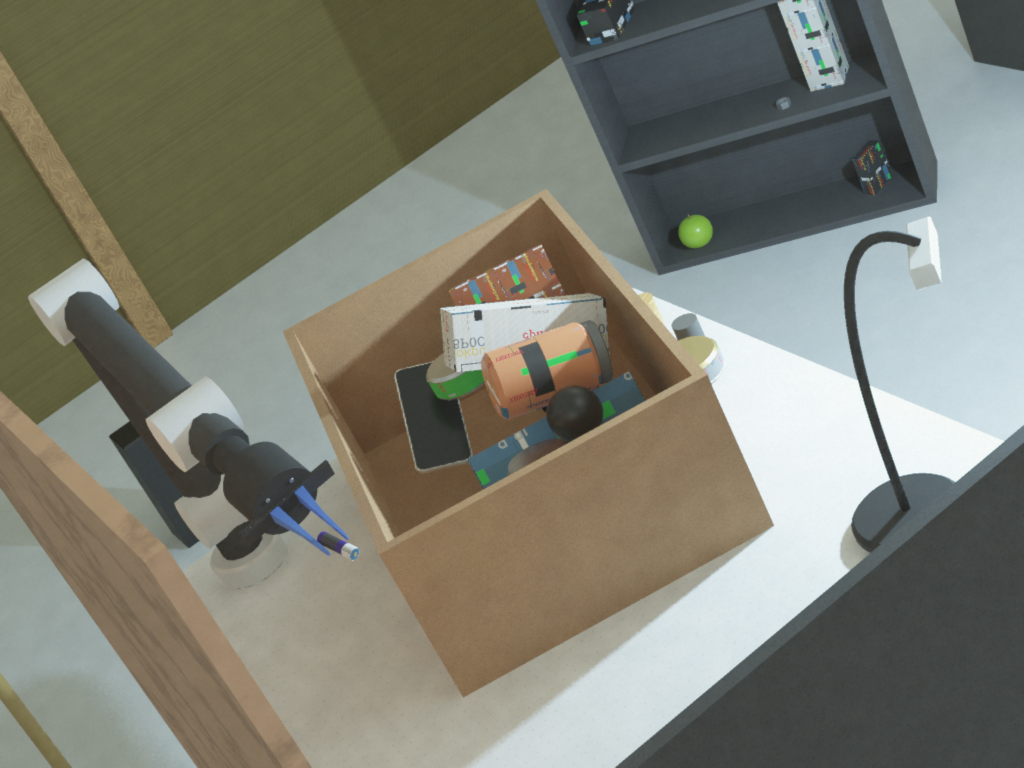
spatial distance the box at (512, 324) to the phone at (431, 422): 21 cm.
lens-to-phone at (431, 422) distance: 249 cm.
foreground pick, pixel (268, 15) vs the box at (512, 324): The box at (512, 324).
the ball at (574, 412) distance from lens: 223 cm.
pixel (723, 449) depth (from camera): 214 cm.
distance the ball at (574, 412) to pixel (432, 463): 30 cm.
